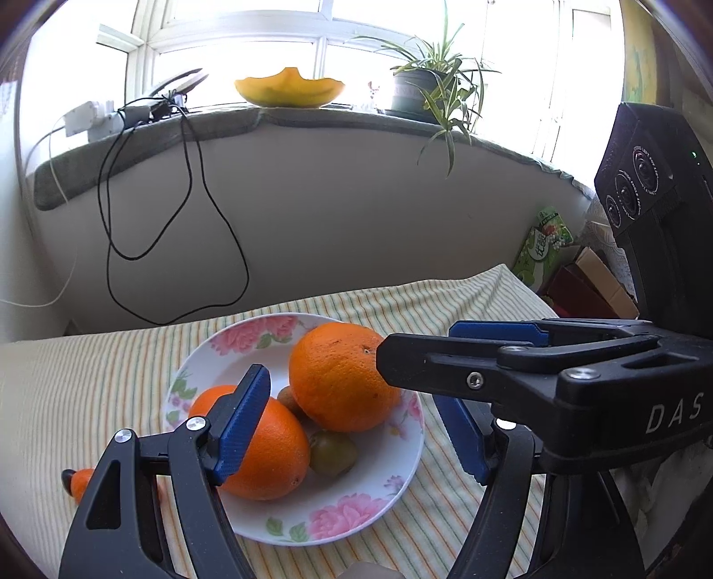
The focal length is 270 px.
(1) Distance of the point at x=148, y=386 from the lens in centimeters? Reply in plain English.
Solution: Along the camera's viewing axis, the point at x=148, y=386 is 18.2 cm out.
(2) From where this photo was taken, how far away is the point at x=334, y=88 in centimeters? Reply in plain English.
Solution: The distance between the lens and the point at x=334, y=88 is 33.6 cm.
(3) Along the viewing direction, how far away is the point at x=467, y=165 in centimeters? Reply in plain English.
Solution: Judging by eye, the point at x=467, y=165 is 47.3 cm from the camera.
